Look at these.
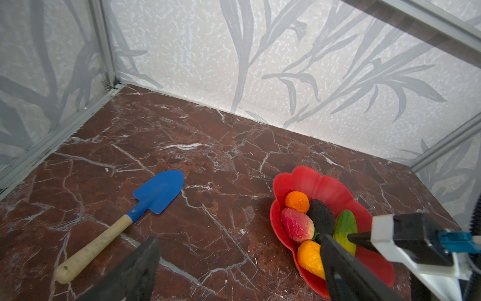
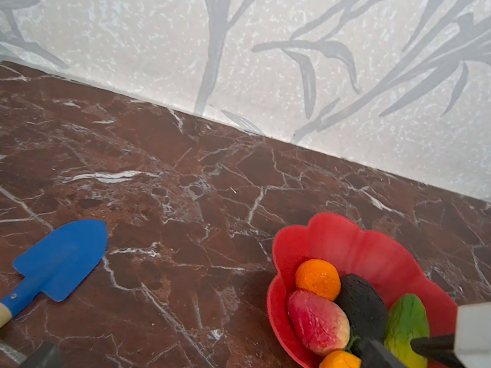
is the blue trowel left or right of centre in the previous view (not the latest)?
Left.
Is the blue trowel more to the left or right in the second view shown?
Left.
